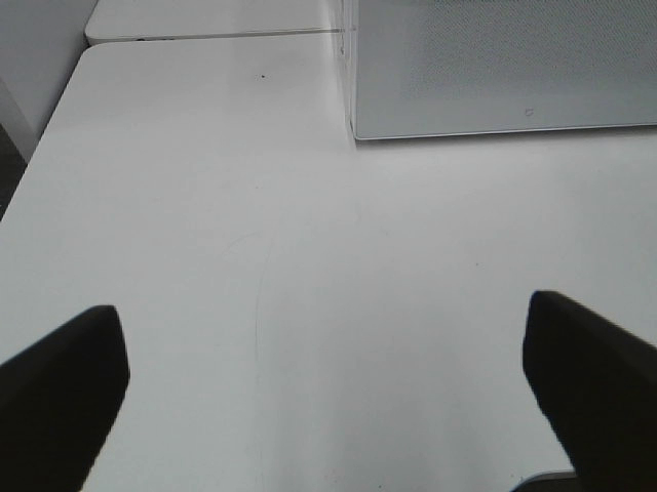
- forward gripper travel left to the white microwave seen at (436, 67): 388 mm
- jaw alignment to the white microwave: right 107 mm, then up 41 mm
